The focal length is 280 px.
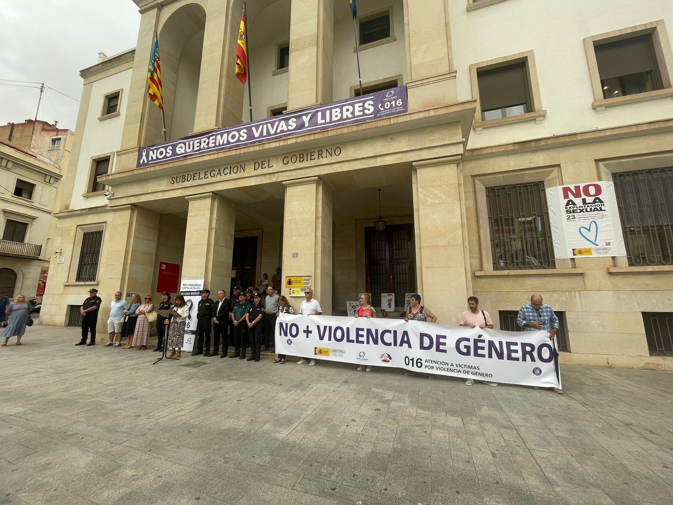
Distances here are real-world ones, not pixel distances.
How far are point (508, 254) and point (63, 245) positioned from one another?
65.8ft

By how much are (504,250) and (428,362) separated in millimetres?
4498

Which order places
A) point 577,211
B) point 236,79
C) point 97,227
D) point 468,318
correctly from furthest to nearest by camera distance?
point 97,227 > point 236,79 > point 577,211 > point 468,318

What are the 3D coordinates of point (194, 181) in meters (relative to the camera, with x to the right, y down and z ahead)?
(-5.16, -2.58, 10.20)

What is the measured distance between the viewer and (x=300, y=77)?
31.3 feet

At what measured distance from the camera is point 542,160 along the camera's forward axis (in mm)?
8137

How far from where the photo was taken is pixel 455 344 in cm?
571

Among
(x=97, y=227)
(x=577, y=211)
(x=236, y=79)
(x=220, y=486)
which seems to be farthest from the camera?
(x=97, y=227)

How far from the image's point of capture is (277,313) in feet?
25.8

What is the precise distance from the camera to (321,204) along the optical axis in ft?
28.2

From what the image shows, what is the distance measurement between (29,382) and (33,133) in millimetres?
41953

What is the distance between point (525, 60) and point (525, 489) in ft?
37.2

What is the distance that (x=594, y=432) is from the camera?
3.57 m

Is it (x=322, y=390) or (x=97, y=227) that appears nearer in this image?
(x=322, y=390)

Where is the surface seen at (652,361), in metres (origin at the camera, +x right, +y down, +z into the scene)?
(7.59, 2.63, 6.70)

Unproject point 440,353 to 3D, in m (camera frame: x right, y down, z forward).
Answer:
(2.16, 2.09, 5.77)

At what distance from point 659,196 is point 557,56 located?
498cm

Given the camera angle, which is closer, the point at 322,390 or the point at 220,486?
the point at 220,486

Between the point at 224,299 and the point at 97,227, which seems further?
the point at 97,227

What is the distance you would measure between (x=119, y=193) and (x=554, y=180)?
15.5 meters

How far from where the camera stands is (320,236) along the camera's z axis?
328 inches

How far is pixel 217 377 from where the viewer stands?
19.2ft

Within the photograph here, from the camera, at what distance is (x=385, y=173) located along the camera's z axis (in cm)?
853
